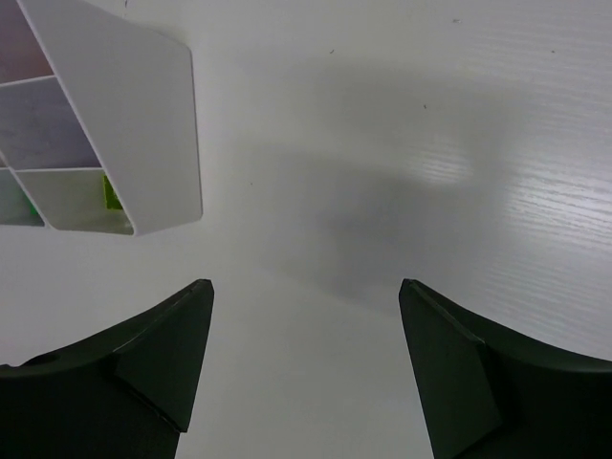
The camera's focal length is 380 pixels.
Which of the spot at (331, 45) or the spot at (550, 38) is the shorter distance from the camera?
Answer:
the spot at (550, 38)
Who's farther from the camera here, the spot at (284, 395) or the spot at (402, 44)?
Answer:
the spot at (284, 395)
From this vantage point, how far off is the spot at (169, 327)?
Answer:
10.2 cm
